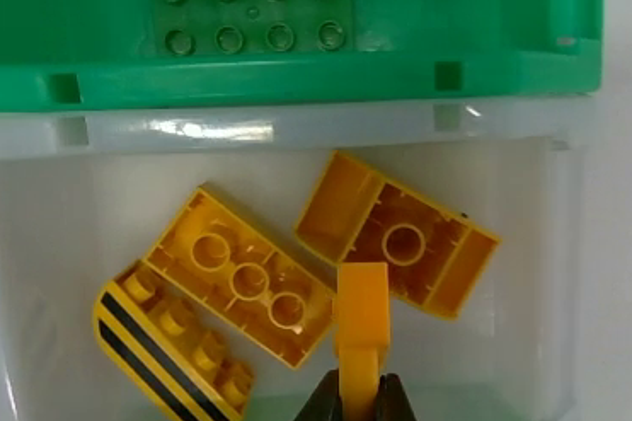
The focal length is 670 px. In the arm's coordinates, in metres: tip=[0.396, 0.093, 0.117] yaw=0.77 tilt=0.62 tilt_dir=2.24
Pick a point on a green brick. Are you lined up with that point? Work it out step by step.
Green brick: at (288, 5)
Going straight down, the gripper lands at: (358, 277)
Error right in the picture ~ -0.022 m
Error up in the picture ~ 0.092 m
Picture right, in the arm's axes = (cos(yaw), sin(yaw)) = (cos(0.77), sin(0.77)) = (0.718, 0.696)
Picture up, in the arm's axes = (-sin(yaw), cos(yaw)) = (-0.696, 0.718)
Move = error right * picture right + error up * picture up = -0.022 * (0.718, 0.696) + 0.092 * (-0.696, 0.718) = (-0.080, 0.051) m
Target = tip + move = (0.396, 0.093) + (-0.080, 0.051) = (0.316, 0.144) m
Distance to move = sqrt((-0.080)**2 + 0.051**2) = 0.095 m
Lined up (within 0.02 m)? 0.095 >= 0.02, so no
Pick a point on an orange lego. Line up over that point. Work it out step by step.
Orange lego: at (361, 215)
Going straight down, the gripper lands at: (358, 277)
Error right in the picture ~ 0.000 m
Error up in the picture ~ 0.029 m
Picture right, in the arm's axes = (cos(yaw), sin(yaw)) = (cos(0.77), sin(0.77)) = (0.718, 0.696)
Picture up, in the arm's axes = (-sin(yaw), cos(yaw)) = (-0.696, 0.718)
Move = error right * picture right + error up * picture up = 0.000 * (0.718, 0.696) + 0.029 * (-0.696, 0.718) = (-0.020, 0.021) m
Target = tip + move = (0.396, 0.093) + (-0.020, 0.021) = (0.376, 0.114) m
Distance to move = sqrt((-0.020)**2 + 0.021**2) = 0.029 m
Lined up to begin with (within 0.02 m)? 0.029 >= 0.02, so no
